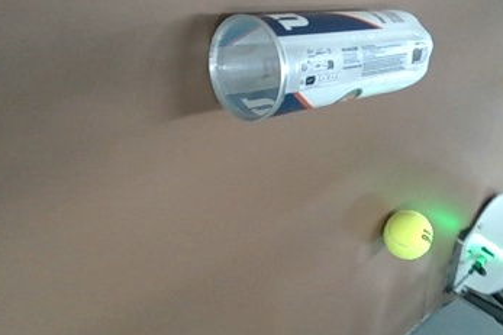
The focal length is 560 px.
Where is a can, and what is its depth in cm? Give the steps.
Pixel: (337, 63)
Opposite edges: (318, 14), (322, 107)
Span in the image = sqrt((322 - 318)**2 + (107 - 14)**2) = 93 px
Actual span ~ 6.9 cm
Depth = focal length * actual span / span in the image = 560 * 6.9 / 93 = 41.5 cm
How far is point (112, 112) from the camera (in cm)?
37.6
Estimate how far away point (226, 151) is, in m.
0.477
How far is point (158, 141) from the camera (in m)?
0.417
